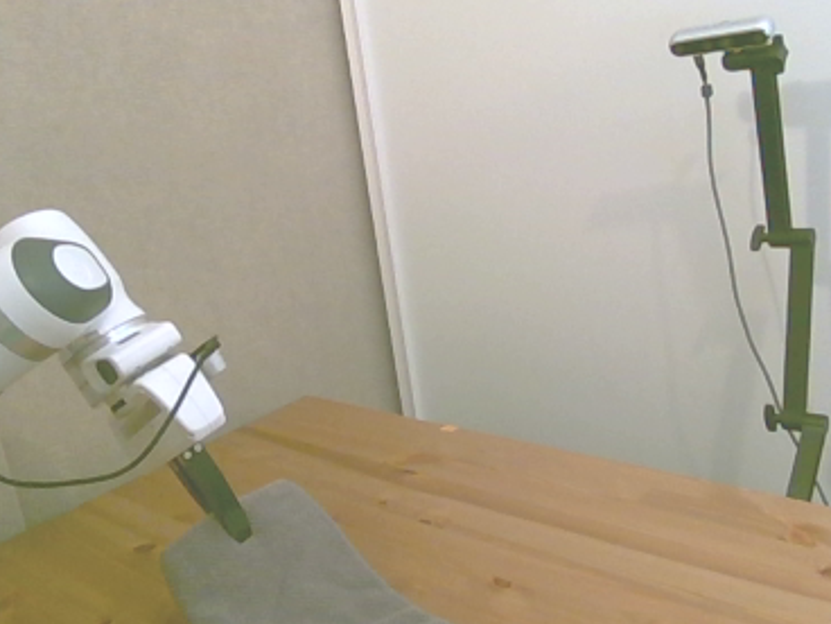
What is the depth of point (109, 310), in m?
0.80
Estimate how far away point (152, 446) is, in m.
0.84
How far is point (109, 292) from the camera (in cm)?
77.6
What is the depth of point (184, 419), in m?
0.75
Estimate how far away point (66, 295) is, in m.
0.72
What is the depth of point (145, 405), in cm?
80.2
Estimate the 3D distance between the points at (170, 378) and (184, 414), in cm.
3.4
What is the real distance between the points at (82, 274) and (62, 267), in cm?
2.2
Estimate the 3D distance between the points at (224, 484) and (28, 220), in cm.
29.6
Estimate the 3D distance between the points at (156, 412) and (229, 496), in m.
0.11
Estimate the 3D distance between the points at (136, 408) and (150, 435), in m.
0.03
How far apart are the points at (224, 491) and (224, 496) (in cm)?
0.4
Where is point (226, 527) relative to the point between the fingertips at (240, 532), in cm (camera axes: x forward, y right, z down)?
-1.2, -1.0, -0.7
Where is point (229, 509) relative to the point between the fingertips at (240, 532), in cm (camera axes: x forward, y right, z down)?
-1.0, -0.8, -2.4
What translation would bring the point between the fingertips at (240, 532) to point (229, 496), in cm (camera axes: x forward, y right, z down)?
-0.8, -0.9, -3.6
